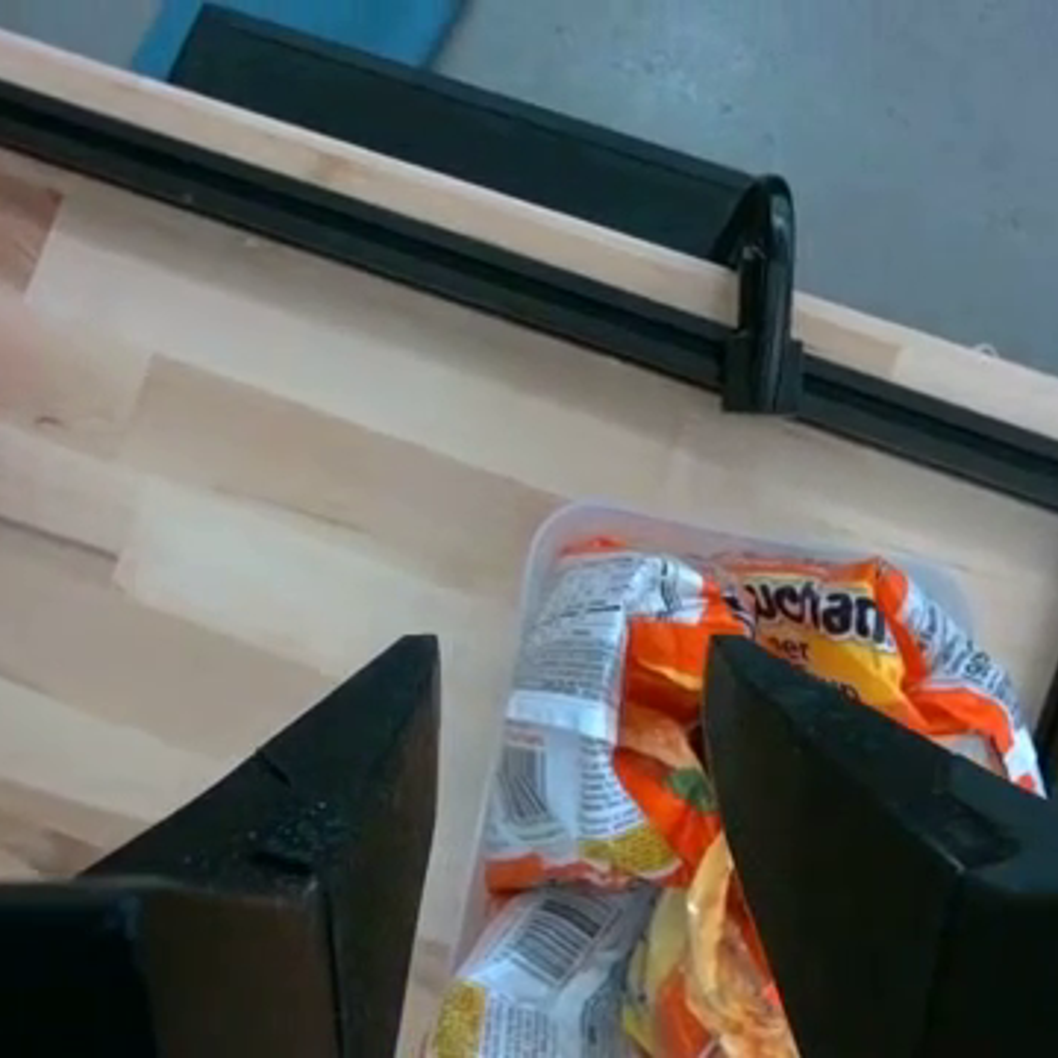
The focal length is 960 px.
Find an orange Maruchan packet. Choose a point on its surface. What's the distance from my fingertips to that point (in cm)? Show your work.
Where the fingertips would meet: pixel (596, 691), depth: about 10.9 cm
Orange Maruchan packet: pixel (571, 827), depth: about 23.4 cm
Ahead = object depth - fingertip depth = 23.4 - 10.9 = 12.5 cm
Right of the fingertips: about 0.6 cm
Down from the fingertips: about 5.5 cm
Total distance = sqrt(ahead^2 + right^2 + down^2) = sqrt(12.5^2 + 0.6^2 + 5.5^2) = 13.7 cm
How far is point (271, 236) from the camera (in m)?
0.348
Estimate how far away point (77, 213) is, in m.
0.355
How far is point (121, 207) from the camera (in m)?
0.354
